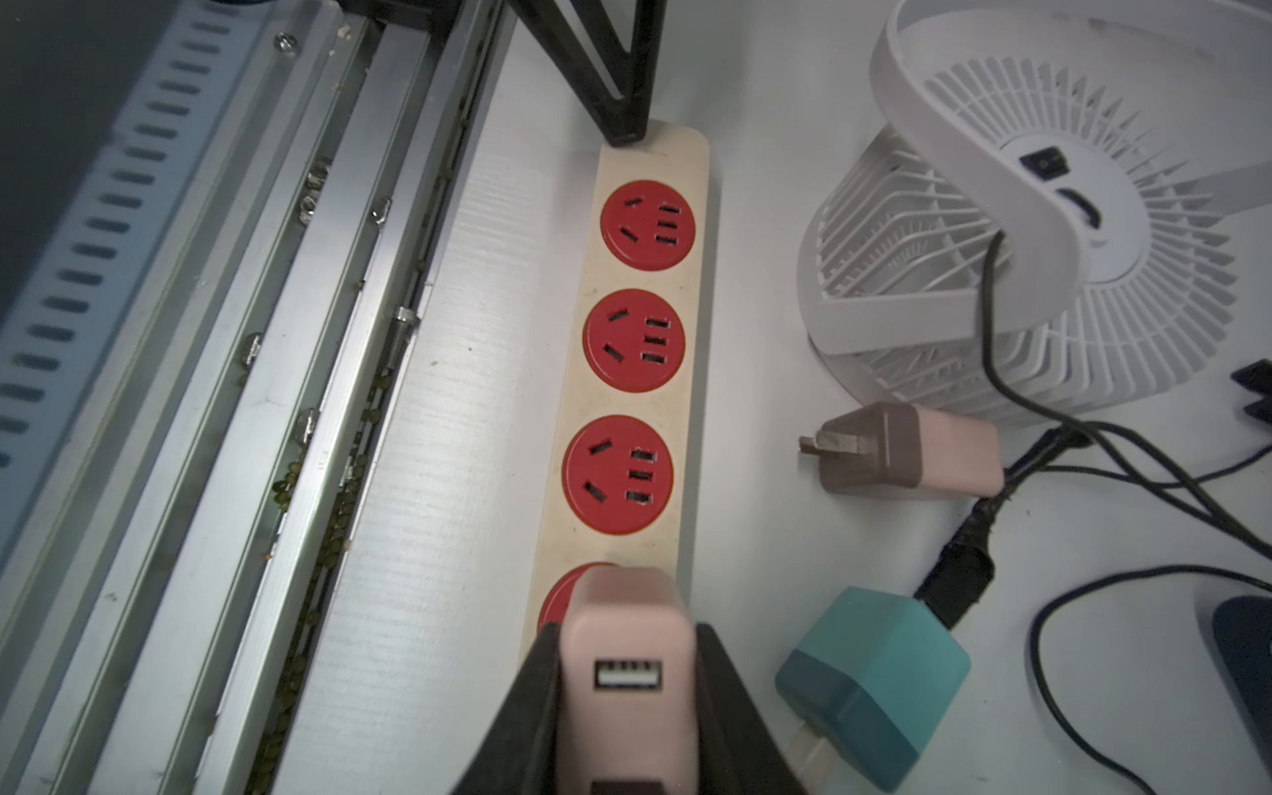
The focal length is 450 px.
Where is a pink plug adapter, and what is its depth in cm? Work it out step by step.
Position in the image: (629, 641)
Opposite edges: (562, 680), (693, 680)
Span in pixels = 693 - 562 = 131 px
True span ~ 2.1 cm
Depth = focal length * true span / span in pixels = 450 * 2.1 / 131 = 7.2 cm
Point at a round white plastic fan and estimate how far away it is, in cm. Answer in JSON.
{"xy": [1080, 128], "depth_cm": 16.0}
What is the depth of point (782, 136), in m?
0.227
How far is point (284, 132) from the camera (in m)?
0.199
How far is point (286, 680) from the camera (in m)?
0.152
